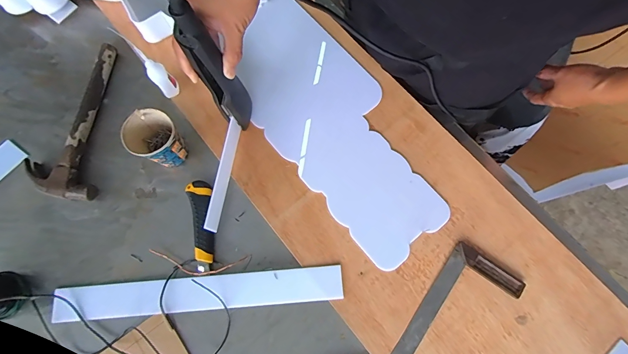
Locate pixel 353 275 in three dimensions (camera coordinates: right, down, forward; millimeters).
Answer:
(62, 154, 517)

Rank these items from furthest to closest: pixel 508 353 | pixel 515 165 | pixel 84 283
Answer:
pixel 515 165 > pixel 84 283 > pixel 508 353

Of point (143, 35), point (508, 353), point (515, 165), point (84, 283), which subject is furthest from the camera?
point (515, 165)

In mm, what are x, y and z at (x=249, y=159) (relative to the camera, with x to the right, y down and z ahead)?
(-112, -31, 573)

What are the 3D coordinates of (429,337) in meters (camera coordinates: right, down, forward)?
(0.171, 0.238, 0.490)

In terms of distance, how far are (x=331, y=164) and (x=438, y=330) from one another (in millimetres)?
302

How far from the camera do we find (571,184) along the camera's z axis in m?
1.108

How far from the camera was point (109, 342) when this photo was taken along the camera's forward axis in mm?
511

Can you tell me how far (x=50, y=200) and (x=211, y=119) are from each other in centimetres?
30.4

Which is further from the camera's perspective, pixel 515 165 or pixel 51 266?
pixel 515 165

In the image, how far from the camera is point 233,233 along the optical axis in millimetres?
551

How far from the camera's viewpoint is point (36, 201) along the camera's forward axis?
22.17 inches

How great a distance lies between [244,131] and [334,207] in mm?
205

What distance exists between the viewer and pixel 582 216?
1291mm

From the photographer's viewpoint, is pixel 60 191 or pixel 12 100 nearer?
pixel 60 191

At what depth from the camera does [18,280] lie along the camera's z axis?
1.786ft

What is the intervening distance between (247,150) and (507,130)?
66.2 centimetres

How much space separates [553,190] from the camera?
1195mm

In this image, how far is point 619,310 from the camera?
49.3cm

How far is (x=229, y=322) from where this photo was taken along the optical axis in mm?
512

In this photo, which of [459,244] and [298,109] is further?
[298,109]

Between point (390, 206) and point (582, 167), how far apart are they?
834 mm

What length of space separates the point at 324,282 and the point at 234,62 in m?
0.341
